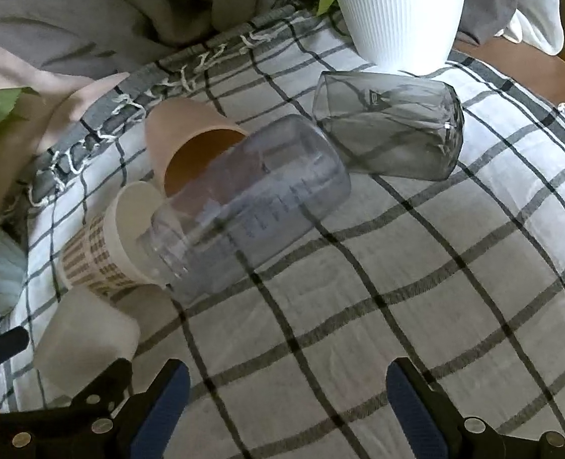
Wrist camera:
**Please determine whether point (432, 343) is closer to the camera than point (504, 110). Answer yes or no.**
yes

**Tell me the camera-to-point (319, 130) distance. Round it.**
approx. 17 centimeters

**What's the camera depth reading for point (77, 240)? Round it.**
approx. 19 centimeters

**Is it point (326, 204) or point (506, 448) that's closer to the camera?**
point (506, 448)

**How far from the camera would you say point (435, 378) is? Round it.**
approx. 14 centimeters

